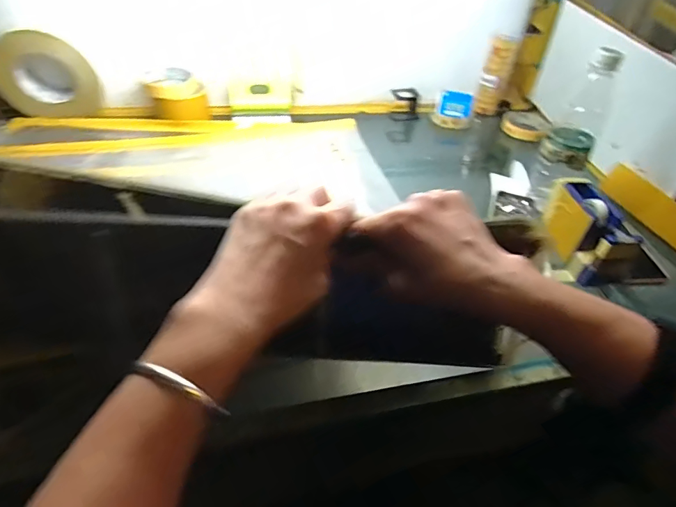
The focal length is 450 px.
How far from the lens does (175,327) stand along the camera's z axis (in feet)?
0.826

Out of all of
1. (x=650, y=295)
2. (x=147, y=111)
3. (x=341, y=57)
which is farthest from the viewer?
(x=341, y=57)

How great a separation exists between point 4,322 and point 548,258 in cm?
66.9

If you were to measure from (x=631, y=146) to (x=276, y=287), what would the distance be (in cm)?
70.6

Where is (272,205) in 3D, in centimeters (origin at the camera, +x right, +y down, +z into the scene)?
(-4.1, -3.1, 28.7)

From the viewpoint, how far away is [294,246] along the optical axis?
0.882 ft

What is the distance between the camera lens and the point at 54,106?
0.765 meters

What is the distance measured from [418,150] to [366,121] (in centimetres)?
12.5

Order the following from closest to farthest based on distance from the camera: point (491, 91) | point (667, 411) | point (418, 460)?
point (667, 411) < point (418, 460) < point (491, 91)

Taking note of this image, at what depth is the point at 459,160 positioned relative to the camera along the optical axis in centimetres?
99.8

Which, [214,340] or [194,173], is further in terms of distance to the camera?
[194,173]

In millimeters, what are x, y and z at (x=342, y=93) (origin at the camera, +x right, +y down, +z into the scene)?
(13, -370, 1032)

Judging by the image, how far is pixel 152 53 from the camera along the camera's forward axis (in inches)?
41.18

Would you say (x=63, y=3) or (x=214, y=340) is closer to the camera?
(x=214, y=340)

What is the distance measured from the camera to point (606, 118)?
720 mm

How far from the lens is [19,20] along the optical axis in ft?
3.103

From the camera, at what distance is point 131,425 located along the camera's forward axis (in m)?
0.226

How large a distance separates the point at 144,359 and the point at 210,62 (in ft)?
3.166

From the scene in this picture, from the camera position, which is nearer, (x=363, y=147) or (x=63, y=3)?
(x=363, y=147)

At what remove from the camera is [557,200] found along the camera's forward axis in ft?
1.907

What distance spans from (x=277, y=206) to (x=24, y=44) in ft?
2.181

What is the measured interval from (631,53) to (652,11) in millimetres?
263

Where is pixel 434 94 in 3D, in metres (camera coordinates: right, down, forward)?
(0.206, -0.340, 0.941)
